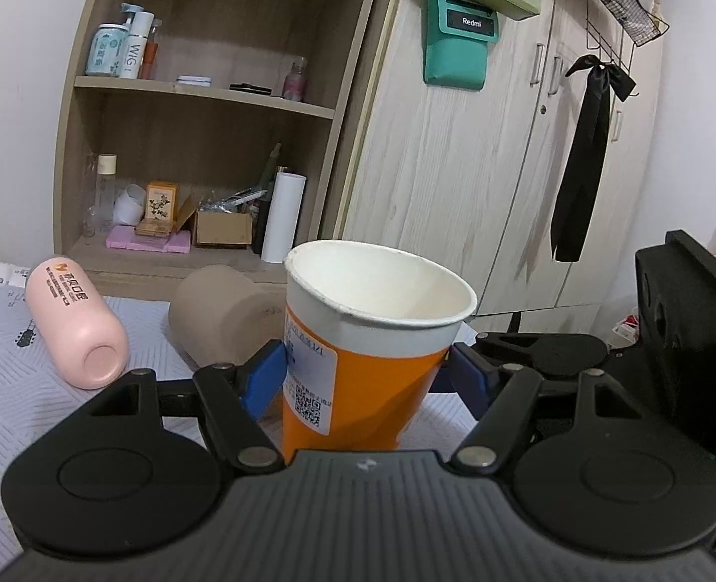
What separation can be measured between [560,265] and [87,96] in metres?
1.214

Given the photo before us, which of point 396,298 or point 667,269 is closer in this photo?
point 667,269

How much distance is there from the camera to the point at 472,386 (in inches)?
4.76

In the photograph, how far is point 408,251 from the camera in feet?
2.310

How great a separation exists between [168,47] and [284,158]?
40.1cm

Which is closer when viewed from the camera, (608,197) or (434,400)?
(434,400)

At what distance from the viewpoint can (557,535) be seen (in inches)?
1.56

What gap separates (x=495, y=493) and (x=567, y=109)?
94.5cm

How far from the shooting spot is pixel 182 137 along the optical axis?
735 mm

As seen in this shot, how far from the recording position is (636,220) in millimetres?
1103

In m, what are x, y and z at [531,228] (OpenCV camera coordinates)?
(0.422, -0.148, 0.825)

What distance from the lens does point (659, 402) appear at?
97 millimetres

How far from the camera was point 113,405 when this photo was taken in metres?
0.078

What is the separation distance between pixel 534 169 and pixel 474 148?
198 mm

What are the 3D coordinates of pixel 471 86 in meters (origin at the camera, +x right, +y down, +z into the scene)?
(0.210, -0.373, 0.587)

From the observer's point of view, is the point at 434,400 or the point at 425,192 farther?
the point at 425,192

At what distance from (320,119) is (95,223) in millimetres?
510

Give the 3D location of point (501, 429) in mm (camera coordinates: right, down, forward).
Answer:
(29, 29, 69)

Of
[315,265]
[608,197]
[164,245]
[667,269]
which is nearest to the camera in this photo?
[667,269]

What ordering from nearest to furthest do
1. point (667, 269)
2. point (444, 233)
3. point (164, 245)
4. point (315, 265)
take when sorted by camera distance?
point (667, 269) < point (315, 265) < point (164, 245) < point (444, 233)

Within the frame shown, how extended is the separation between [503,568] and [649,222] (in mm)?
1505

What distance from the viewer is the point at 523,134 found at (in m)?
0.695

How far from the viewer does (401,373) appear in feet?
0.432
